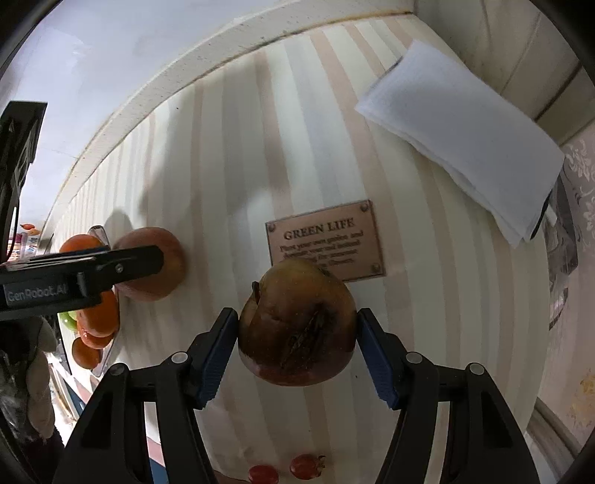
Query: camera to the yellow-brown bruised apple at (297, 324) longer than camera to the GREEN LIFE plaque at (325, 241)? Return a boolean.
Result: False
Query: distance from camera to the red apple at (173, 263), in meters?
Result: About 0.159 m.
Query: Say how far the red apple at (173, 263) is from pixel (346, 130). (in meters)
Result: About 0.163 m.
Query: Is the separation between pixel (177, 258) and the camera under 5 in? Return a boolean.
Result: False
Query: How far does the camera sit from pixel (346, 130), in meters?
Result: About 0.147 m.
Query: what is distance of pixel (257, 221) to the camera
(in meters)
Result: About 0.165 m.
